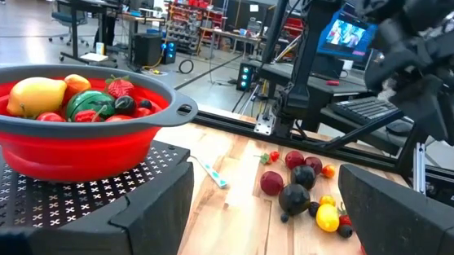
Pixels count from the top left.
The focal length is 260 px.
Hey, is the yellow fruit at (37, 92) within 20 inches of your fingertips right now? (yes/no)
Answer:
Yes.
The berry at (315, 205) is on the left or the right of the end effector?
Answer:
Right.
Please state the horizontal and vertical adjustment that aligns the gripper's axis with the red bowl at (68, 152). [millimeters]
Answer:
Left 153 millimeters, down 36 millimeters.
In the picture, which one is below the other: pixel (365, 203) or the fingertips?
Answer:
Pixel (365, 203).
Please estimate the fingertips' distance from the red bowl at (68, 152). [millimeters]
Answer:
183 millimeters.
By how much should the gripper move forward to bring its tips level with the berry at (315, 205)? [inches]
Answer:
12.9 inches.
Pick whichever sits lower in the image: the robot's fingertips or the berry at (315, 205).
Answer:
The berry at (315, 205).
